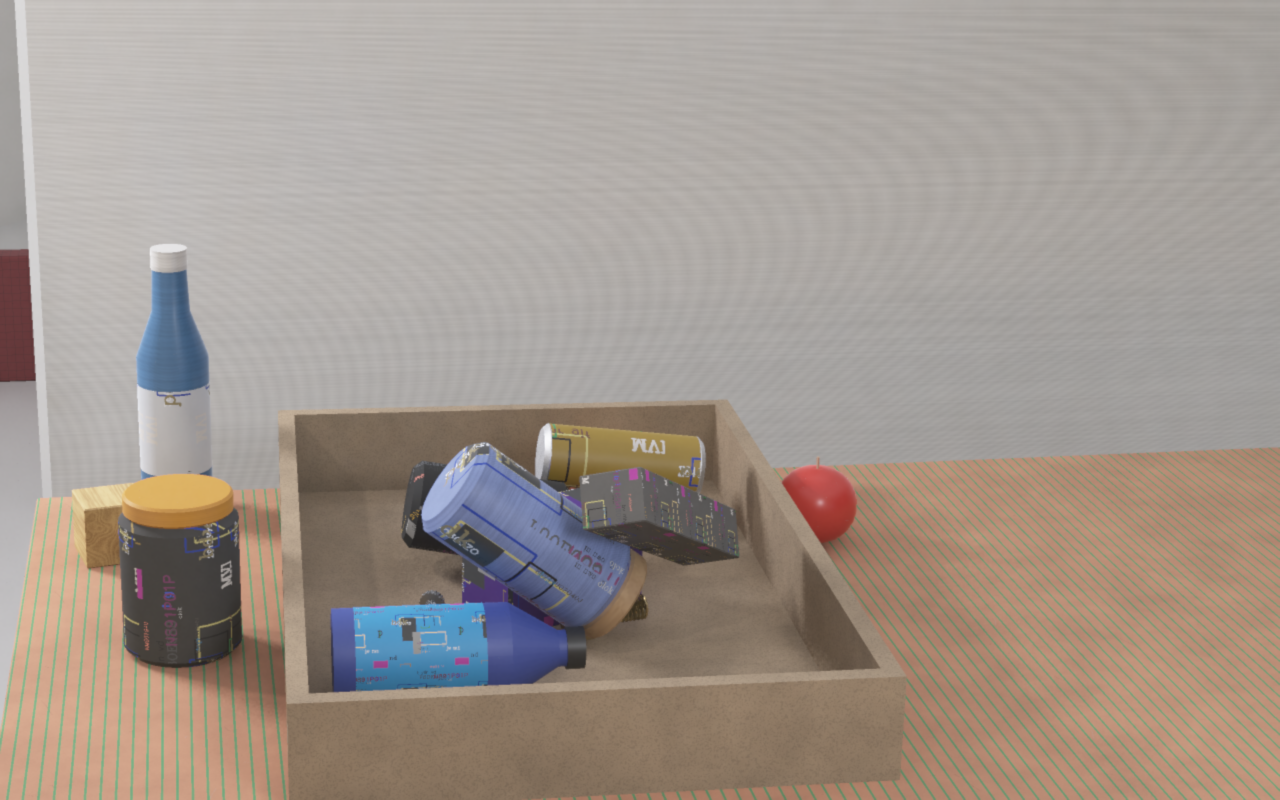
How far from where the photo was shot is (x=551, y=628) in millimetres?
1599

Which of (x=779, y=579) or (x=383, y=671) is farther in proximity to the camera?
(x=779, y=579)

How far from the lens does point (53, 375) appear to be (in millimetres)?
2304

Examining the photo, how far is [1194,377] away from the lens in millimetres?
2555

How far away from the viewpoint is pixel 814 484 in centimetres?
188.9

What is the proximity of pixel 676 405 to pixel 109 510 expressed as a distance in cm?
51.0

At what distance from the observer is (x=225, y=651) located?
1.656 metres

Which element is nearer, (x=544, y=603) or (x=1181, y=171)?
(x=544, y=603)

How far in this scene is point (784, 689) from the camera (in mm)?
1472

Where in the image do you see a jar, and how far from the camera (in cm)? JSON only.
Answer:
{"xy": [532, 540], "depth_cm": 157.6}

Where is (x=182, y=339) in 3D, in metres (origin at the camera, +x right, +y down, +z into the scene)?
(-0.381, -0.050, 1.891)

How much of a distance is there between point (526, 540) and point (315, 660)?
20.1 centimetres

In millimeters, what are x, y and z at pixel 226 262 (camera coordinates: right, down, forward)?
(-419, -139, 2303)

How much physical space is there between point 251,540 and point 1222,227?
1185 mm

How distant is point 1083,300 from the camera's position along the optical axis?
2500mm

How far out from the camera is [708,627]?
1734 millimetres

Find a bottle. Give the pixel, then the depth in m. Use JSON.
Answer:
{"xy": [173, 376], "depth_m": 1.890}

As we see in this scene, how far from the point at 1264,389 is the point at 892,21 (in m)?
0.625

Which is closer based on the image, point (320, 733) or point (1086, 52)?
point (320, 733)
